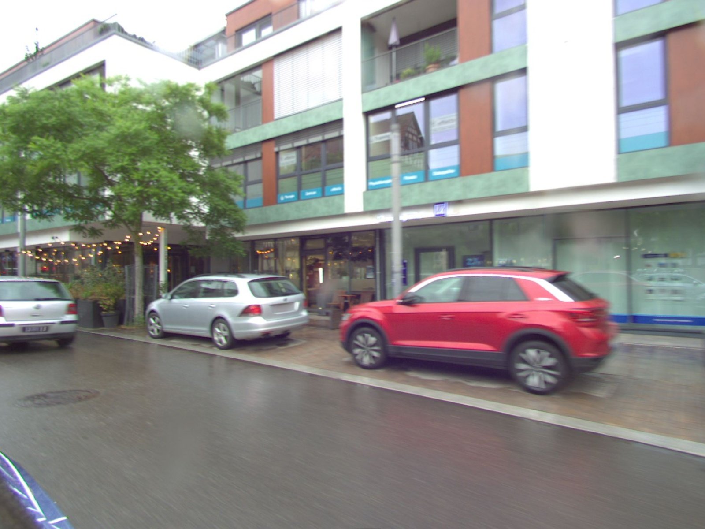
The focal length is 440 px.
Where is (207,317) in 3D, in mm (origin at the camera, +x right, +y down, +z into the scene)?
(-2949, 1041, 9092)

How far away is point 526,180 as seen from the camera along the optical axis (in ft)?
33.9

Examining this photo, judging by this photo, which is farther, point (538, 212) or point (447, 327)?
point (538, 212)

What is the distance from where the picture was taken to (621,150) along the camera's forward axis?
935 centimetres

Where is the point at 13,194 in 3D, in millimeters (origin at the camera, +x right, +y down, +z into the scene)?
(-9688, -1963, 13008)

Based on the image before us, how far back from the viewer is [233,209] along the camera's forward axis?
12.5 m

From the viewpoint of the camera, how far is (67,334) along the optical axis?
8.23 meters

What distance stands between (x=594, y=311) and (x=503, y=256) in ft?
25.1

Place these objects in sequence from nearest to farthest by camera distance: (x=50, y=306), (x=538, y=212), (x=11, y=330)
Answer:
(x=11, y=330), (x=50, y=306), (x=538, y=212)

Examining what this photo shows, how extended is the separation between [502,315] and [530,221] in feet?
25.3

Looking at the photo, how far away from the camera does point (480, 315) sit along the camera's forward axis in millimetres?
5791

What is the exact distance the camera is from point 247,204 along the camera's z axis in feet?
55.1

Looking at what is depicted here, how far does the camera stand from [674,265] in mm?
10019

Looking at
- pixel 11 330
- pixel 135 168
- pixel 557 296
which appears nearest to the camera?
pixel 557 296

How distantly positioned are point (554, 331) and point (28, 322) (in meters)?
8.46

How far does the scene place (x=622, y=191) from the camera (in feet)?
30.6

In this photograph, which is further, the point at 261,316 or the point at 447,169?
the point at 447,169

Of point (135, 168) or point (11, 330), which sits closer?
point (11, 330)

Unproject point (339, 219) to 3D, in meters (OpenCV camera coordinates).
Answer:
(-0.39, -1.41, 14.09)

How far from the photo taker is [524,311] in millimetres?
5457

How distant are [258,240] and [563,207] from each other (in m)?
11.7

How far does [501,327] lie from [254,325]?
4.69 metres

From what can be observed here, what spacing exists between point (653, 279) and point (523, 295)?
678cm
